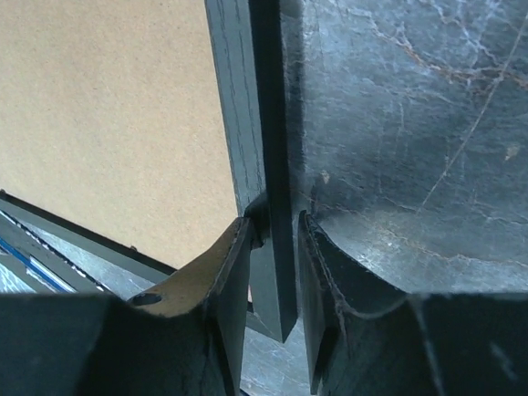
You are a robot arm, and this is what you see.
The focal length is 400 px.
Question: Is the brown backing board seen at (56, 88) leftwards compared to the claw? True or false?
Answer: True.

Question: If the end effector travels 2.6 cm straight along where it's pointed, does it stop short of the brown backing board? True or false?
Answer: True.

